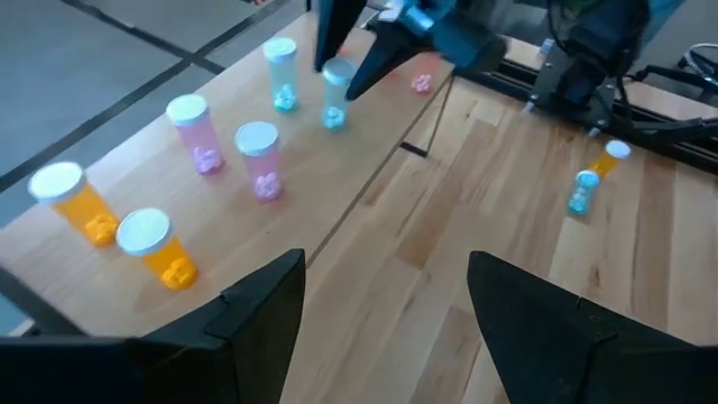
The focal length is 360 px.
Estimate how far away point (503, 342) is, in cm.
8.7
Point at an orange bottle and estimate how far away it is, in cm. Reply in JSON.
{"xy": [148, 241], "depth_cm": 19.0}
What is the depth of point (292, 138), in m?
0.319
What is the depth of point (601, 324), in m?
0.064
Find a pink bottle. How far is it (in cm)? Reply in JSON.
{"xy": [187, 108], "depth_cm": 25.1}
